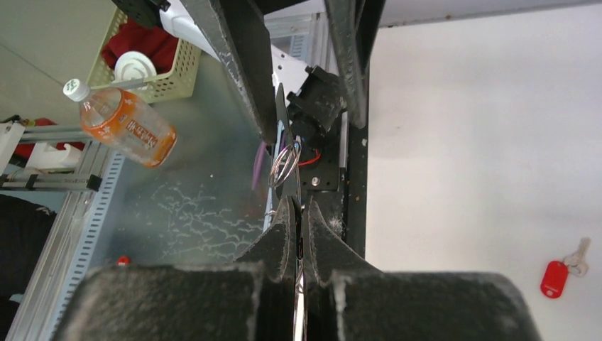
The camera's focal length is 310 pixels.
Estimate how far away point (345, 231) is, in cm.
48.2
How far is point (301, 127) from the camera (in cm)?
43.2
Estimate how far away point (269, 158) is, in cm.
55.5
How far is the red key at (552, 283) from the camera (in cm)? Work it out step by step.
Physical size ≈ 4.8 cm
Endpoints: (548, 297), (561, 261)
Size in pixels = √((561 − 548)² + (297 − 261)²) = 38 px
Distance = focal length × physical size / size in pixels = 310 × 4.8 / 38 = 39.2 cm
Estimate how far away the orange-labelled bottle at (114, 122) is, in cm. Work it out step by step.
Physical size ≈ 9.4 cm
Endpoints: (103, 143), (132, 93)
Size in pixels = √((132 − 103)² + (143 − 93)²) = 58 px
Distance = focal length × physical size / size in pixels = 310 × 9.4 / 58 = 50.2 cm
